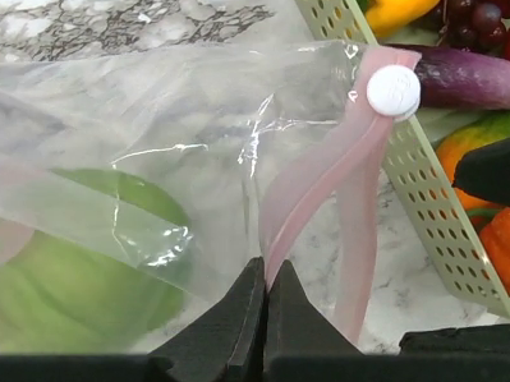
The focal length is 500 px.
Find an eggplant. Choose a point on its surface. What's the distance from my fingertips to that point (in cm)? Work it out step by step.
Where the fingertips would meet: pixel (271, 270), depth ≈ 14.9 cm
Eggplant: pixel (495, 83), depth ≈ 34.2 cm
Ahead = object depth - fingertip depth = 34.2 - 14.9 = 19.3 cm
Right of the fingertips ≈ 14.5 cm
Down from the fingertips ≈ -10.3 cm
Straight-line distance = sqrt(ahead^2 + right^2 + down^2) = sqrt(19.3^2 + 14.5^2 + (-10.3)^2) = 26.2 cm
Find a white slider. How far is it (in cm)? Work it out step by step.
Location: (394, 90)
Opposite edges: (366, 93), (419, 93)
Size in pixels = 419 - 366 = 53 px
Physical size ≈ 1.6 cm
Depth = focal length * physical size / size in pixels = 500 * 1.6 / 53 = 15.1 cm
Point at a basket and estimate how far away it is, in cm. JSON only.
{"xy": [334, 15], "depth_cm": 32.5}
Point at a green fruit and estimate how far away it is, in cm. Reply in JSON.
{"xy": [73, 276], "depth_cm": 31.6}
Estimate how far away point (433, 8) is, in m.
0.368
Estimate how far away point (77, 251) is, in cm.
31.7
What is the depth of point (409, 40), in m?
0.389
